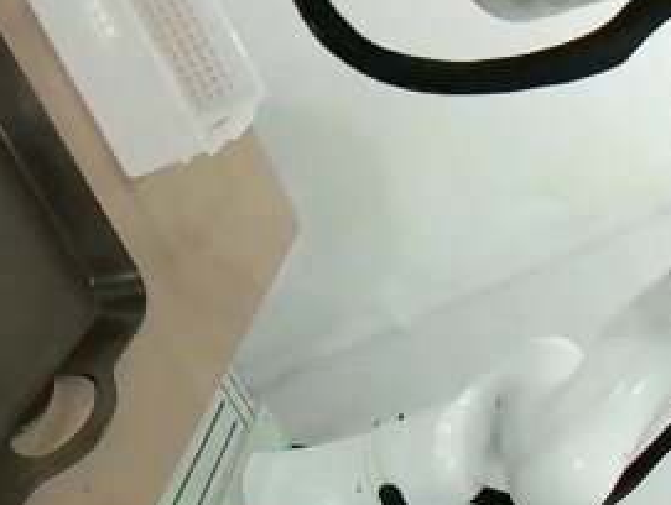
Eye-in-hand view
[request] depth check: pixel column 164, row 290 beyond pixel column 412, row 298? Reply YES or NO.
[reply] NO
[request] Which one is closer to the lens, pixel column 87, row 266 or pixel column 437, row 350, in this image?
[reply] Pixel column 87, row 266
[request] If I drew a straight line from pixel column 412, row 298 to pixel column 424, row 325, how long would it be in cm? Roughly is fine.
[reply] 7 centimeters
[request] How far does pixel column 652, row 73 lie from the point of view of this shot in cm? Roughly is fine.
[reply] 155 centimeters
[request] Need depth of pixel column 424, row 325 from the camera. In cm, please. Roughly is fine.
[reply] 184 centimeters
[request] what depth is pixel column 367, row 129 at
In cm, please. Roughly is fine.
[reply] 168 centimeters
